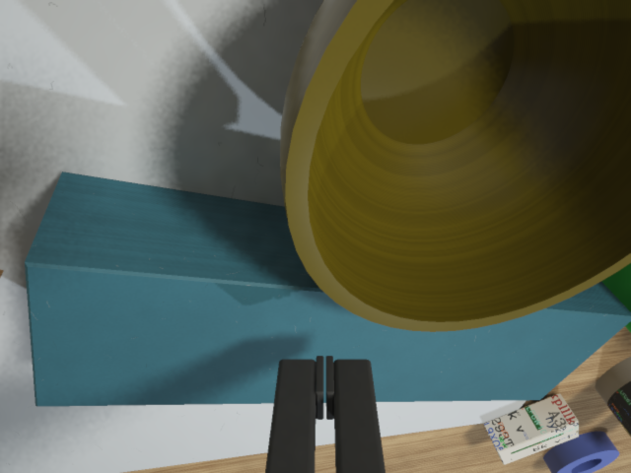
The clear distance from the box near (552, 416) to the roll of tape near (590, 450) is 95 mm.
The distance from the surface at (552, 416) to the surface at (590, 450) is 133 mm.
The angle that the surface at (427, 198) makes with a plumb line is 40°.
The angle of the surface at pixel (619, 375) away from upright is 0°.
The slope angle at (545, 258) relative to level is 83°.
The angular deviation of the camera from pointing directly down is 43°.
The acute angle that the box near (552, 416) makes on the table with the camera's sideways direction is 25°.
